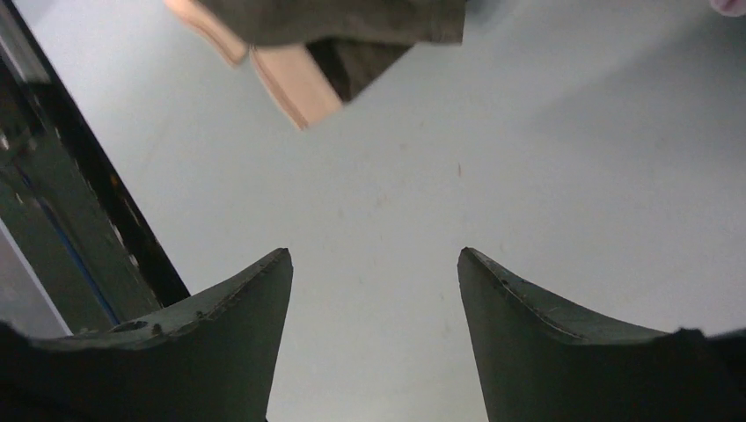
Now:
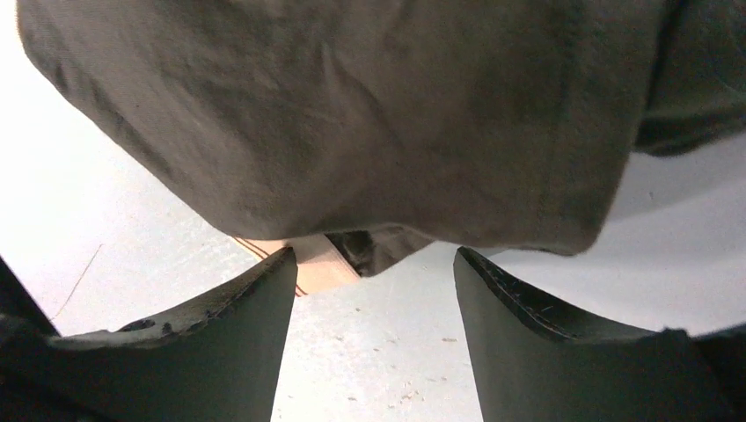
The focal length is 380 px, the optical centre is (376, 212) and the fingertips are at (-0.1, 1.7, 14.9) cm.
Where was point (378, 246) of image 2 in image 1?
[349, 73]
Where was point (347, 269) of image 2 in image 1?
[332, 93]
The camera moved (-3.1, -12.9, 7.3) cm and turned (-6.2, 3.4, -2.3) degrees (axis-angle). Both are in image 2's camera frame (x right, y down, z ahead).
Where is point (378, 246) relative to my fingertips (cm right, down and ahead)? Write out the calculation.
In image 1: (349, 73)
Lens distortion: small
With the camera's turn undone = (349, 73) rotated by (6.2, -3.4, 2.3) degrees = (331, 22)
Parallax in y = 22 - 246 = -224 px
Pixels from centre = 22 - 212 = -190 px
Depth = (focal length * move down - pixels from centre * move ahead) / parallax = (380 * (-12.9) - (-190) * 7.3) / (-224) = (-4902 - (-1387)) / (-224) = -3515 / (-224) = 15.7 cm
Right of the camera = (x - centre x) * depth / focal length = (378 - 376) * 15.7 / 380 = 0.1 cm
Down from the camera = (y - centre y) * depth / focal length = (246 - 212) * 15.7 / 380 = 1.4 cm
Offset = (right, down, depth) - fingertips = (0.1, 1.4, 15.7) - (-0.1, 1.7, 14.9) = (0.2, -0.3, 0.8) cm
Between the fingers? maybe
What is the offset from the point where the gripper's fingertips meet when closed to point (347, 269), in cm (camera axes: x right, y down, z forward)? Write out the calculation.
In image 1: (332, 93)
Lens distortion: small
With the camera's turn undone = (332, 93) rotated by (6.2, -3.4, 2.3) degrees = (313, 43)
Parallax in y = 43 - 269 = -226 px
Pixels from centre = 43 - 212 = -169 px
Depth = (focal length * move down - pixels from centre * move ahead) / parallax = (380 * (-12.9) - (-169) * 7.3) / (-226) = (-4902 - (-1233.7)) / (-226) = -3668.3 / (-226) = 16.2 cm
Right of the camera = (x - centre x) * depth / focal length = (347 - 376) * 16.2 / 380 = -1.2 cm
Down from the camera = (y - centre y) * depth / focal length = (269 - 212) * 16.2 / 380 = 2.4 cm
Offset = (right, down, depth) - fingertips = (-1.2, 2.4, 16.2) - (-0.1, 1.7, 14.9) = (-1.1, 0.7, 1.3) cm
Between the fingers? maybe
